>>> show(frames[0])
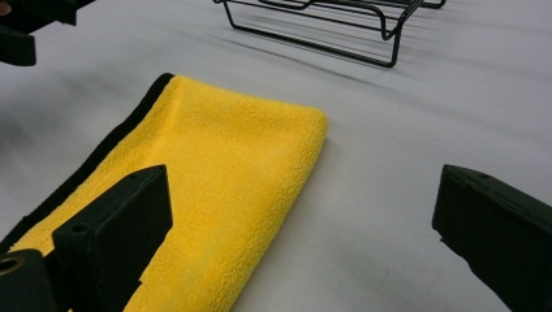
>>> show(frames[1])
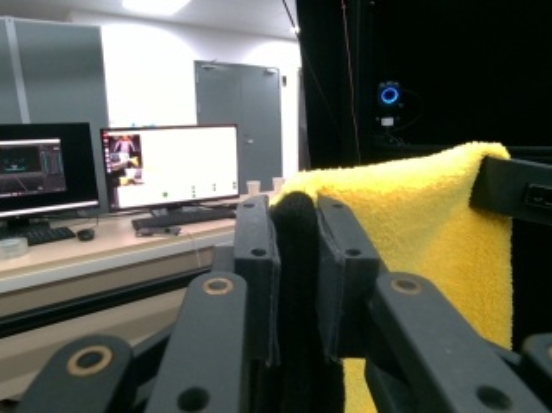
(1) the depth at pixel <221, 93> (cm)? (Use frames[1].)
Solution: 486.8 centimeters
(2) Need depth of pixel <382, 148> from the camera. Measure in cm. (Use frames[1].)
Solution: 140.9 centimeters
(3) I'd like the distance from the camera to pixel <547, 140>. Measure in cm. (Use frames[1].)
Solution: 103.4 centimeters
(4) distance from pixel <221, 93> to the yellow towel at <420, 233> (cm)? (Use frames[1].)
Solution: 500.0 centimeters
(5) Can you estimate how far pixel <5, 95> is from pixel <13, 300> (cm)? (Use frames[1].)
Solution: 92.2 centimeters
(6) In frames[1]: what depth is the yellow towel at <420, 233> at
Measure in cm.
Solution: 15.9 centimeters
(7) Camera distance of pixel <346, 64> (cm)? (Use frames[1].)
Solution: 131.8 centimeters
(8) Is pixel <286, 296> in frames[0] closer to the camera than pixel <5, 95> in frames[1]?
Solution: yes
